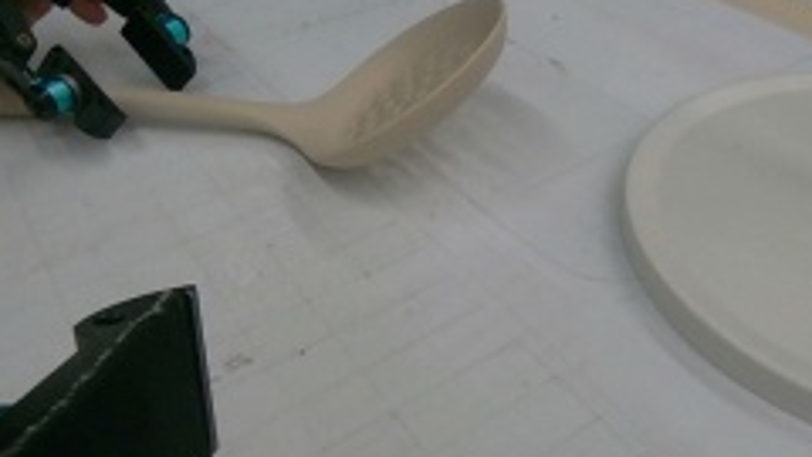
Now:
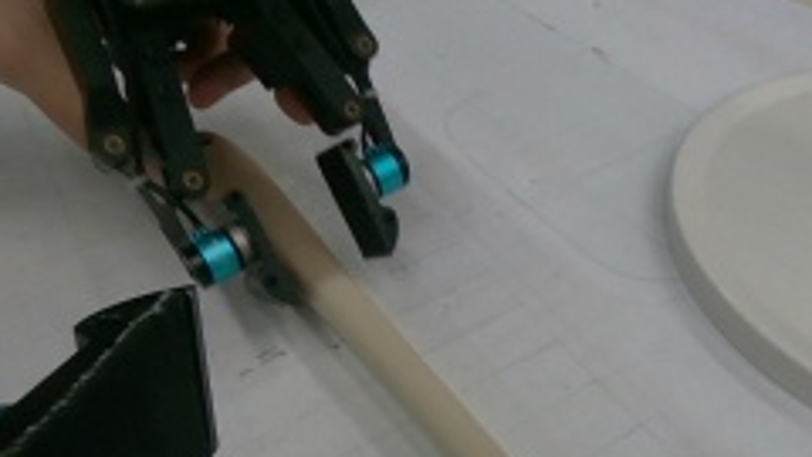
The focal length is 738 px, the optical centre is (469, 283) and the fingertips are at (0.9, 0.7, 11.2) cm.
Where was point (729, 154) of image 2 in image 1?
[681, 156]
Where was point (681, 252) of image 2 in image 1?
[636, 252]
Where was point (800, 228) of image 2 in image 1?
[749, 228]
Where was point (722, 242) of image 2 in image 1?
[674, 242]
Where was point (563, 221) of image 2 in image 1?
[522, 226]
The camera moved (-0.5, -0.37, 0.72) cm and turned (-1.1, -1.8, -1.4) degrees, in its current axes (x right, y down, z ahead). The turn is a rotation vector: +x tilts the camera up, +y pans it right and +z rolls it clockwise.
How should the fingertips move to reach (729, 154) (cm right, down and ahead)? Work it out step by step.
In image 1: (681, 156)
Lens distortion: small
Corrected for the turn = (681, 156) rotated by (1.1, 1.8, 1.4) degrees = (710, 146)
Shift in x = 710 - 729 = -19 px
Pixels from centre = 710 - 469 = 241 px
Depth = (focal length * move right - pixels from centre * move ahead) / shift = (738 * (-0.5) - 241 * 0.72) / (-19) = (-369 - 173.52) / (-19) = -542.52 / (-19) = 28.6 cm
Right of the camera = (x - centre x) * depth / focal length = (729 - 469) * 28.6 / 738 = 10.1 cm
Down from the camera = (y - centre y) * depth / focal length = (154 - 283) * 28.6 / 738 = -5.0 cm
From the fingertips = (right, down, depth) - fingertips = (10.1, -5.0, 28.6) - (0.9, 0.7, 11.2) = (9.2, -5.7, 17.4) cm
Between the fingers? no
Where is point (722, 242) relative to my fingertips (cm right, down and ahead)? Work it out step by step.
In image 1: (674, 242)
Lens distortion: small
Corrected for the turn = (674, 242) rotated by (1.1, 1.8, 1.4) degrees = (701, 233)
Shift in x = 701 - 722 = -21 px
Pixels from centre = 701 - 469 = 232 px
Depth = (focal length * move right - pixels from centre * move ahead) / shift = (738 * (-0.5) - 232 * 0.72) / (-21) = (-369 - 167.04) / (-21) = -536.04 / (-21) = 25.5 cm
Right of the camera = (x - centre x) * depth / focal length = (722 - 469) * 25.5 / 738 = 8.7 cm
Down from the camera = (y - centre y) * depth / focal length = (242 - 283) * 25.5 / 738 = -1.4 cm
From the fingertips = (right, down, depth) - fingertips = (8.7, -1.4, 25.5) - (0.9, 0.7, 11.2) = (7.8, -2.1, 14.3) cm
Between the fingers? no
